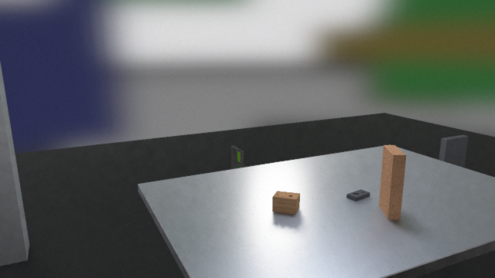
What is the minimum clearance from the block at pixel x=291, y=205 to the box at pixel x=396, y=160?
approx. 23.2 centimeters
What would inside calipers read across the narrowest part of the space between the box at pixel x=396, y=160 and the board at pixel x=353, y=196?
approx. 5.7 centimeters
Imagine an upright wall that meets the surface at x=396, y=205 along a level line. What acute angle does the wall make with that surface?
approx. 0°
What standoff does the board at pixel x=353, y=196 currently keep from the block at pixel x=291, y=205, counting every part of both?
approx. 16.7 centimeters
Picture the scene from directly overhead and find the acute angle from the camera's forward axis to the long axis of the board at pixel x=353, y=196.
approx. 55°
